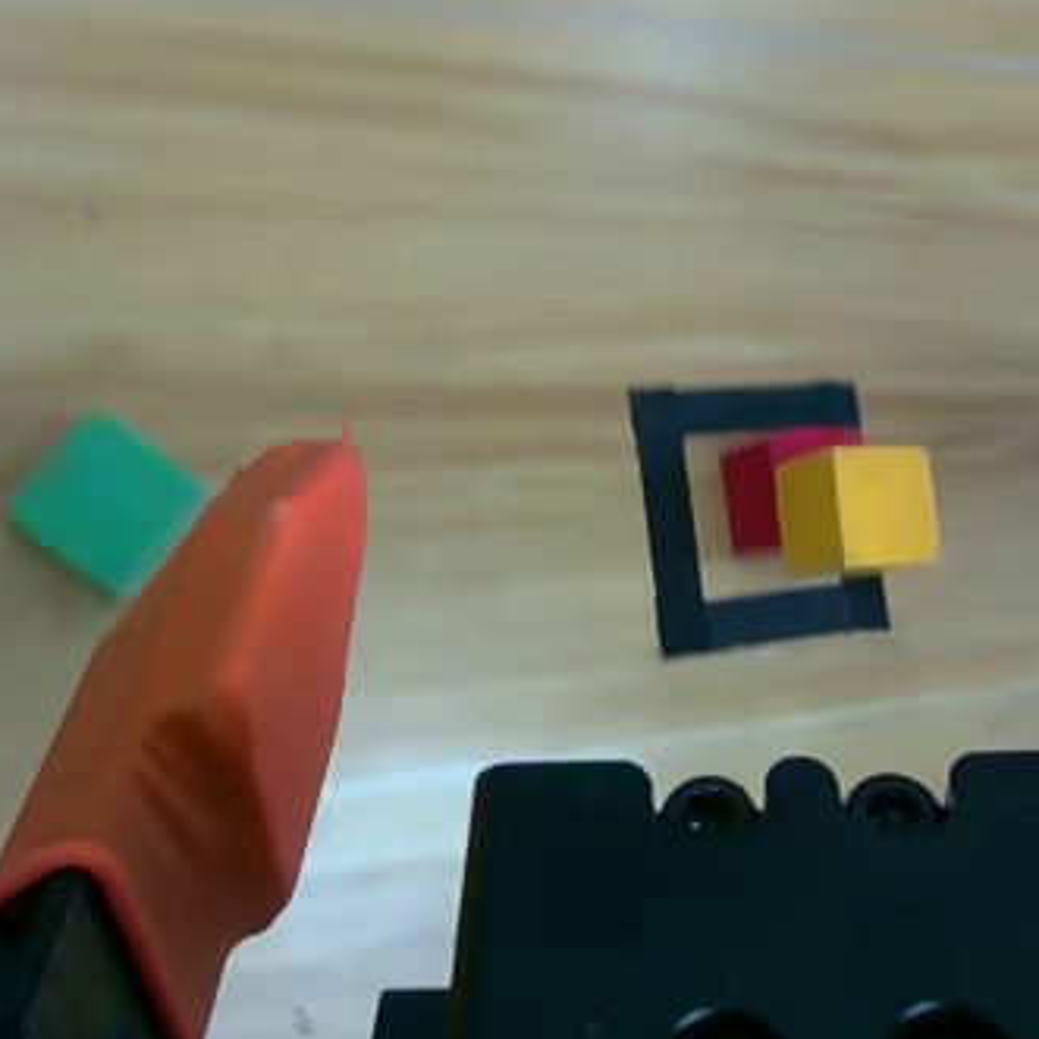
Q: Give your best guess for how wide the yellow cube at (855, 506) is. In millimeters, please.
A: 53 millimeters
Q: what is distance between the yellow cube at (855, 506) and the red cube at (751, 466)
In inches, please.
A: 2.5 inches
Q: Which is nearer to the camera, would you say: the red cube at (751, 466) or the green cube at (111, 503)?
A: The green cube
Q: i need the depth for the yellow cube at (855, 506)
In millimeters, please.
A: 412 millimeters
